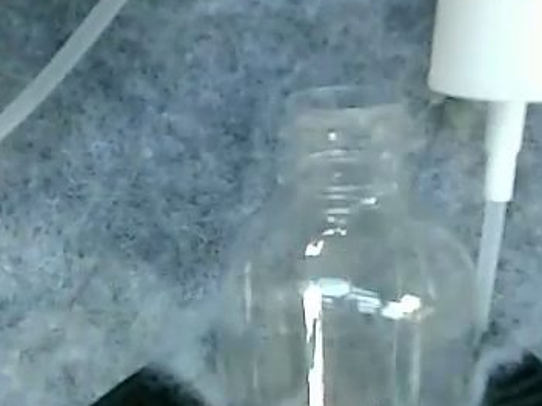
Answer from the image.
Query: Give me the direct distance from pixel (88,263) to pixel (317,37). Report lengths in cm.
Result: The actual distance between pixel (88,263) and pixel (317,37) is close to 6.2 cm.
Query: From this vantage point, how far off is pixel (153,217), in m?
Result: Measured from the camera, pixel (153,217) is 0.132 m away.
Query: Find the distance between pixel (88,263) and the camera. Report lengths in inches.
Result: From where the picture was taken, pixel (88,263) is about 5.4 in away.
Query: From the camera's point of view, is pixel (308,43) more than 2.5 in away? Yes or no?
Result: yes
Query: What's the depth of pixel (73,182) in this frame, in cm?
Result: Looking through the camera, pixel (73,182) is about 13.1 cm away.
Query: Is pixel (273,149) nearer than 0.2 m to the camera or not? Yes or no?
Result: yes
